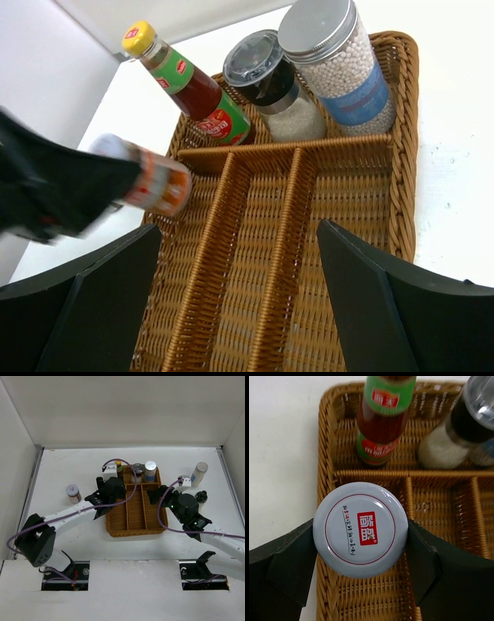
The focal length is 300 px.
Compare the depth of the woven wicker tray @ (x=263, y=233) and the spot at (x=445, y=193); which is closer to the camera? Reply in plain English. Between the woven wicker tray @ (x=263, y=233) and the spot at (x=445, y=193), the one that comes first in depth is the spot at (x=445, y=193).
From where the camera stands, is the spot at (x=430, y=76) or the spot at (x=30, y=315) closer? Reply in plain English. Between the spot at (x=430, y=76) and the spot at (x=30, y=315), the one more in the foreground is the spot at (x=30, y=315).
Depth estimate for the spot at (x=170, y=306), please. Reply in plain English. Relative to the camera, the spot at (x=170, y=306) sits at a depth of 0.361 m.
